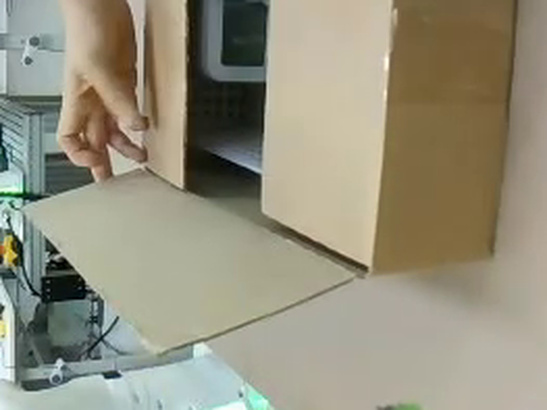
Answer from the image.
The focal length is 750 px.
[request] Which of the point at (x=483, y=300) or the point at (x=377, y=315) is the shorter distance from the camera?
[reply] point at (x=483, y=300)
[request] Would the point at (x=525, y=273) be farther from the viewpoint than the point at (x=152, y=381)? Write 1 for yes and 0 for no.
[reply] 0
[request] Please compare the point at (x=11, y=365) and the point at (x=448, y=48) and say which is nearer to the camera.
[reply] point at (x=448, y=48)
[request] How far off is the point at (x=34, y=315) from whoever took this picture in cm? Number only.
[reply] 253.6
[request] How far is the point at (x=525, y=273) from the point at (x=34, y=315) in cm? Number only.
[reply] 234.9
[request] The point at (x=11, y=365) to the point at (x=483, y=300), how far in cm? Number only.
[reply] 220.8
